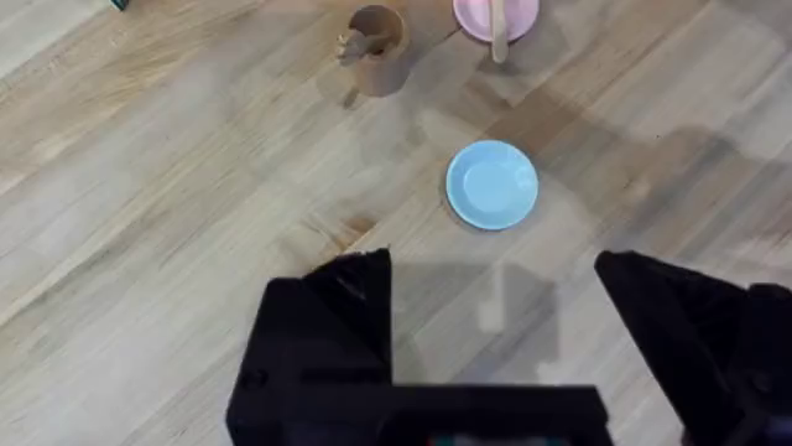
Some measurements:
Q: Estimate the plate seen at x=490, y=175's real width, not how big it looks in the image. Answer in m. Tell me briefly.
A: roughly 0.079 metres
